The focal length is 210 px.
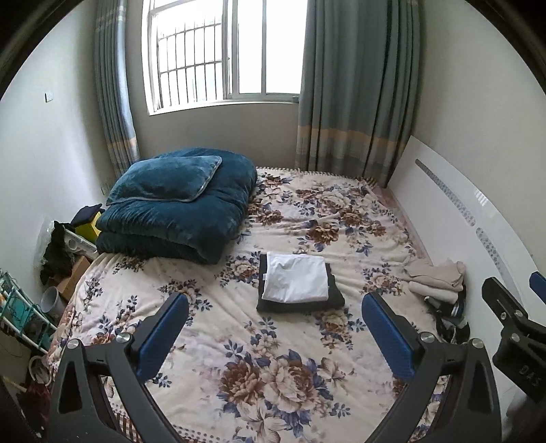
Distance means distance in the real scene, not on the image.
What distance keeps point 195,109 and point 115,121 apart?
78.5 cm

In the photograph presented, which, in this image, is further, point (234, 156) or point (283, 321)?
point (234, 156)

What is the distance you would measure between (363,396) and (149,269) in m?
0.972

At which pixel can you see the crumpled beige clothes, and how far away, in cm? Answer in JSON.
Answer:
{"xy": [435, 275], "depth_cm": 71.4}

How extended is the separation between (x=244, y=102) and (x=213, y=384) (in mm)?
1723

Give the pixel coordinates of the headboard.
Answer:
[478,217]

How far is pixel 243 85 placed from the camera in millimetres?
1402

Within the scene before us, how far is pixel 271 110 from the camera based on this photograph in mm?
1399

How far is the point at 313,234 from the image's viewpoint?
0.996 meters

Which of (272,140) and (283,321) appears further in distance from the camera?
(272,140)

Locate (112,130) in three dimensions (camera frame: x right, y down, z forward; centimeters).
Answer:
(-151.7, -93.1, 132.3)

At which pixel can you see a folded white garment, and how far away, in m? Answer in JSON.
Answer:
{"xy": [296, 283], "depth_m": 0.737}

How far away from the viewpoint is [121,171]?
1.639 m

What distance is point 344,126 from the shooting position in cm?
134.7

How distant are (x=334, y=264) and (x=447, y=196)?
758 mm

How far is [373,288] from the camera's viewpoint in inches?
30.65

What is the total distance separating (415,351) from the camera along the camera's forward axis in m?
0.065

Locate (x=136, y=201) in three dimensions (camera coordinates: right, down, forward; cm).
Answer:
(-68.9, -14.1, 85.9)

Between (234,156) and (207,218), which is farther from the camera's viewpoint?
(234,156)

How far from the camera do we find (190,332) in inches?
24.50
